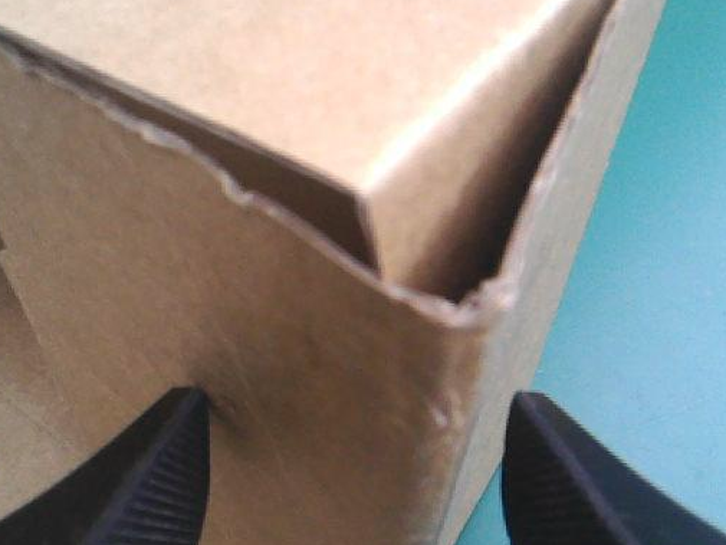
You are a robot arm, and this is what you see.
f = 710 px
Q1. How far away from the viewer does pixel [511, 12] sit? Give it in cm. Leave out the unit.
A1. 9.0

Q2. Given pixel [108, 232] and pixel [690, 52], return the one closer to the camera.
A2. pixel [108, 232]

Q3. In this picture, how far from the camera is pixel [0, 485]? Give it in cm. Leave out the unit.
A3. 25.7

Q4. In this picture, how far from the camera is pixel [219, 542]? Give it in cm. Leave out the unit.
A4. 18.3

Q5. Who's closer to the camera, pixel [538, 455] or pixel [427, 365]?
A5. pixel [427, 365]

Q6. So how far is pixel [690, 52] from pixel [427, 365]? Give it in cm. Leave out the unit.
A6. 30.5

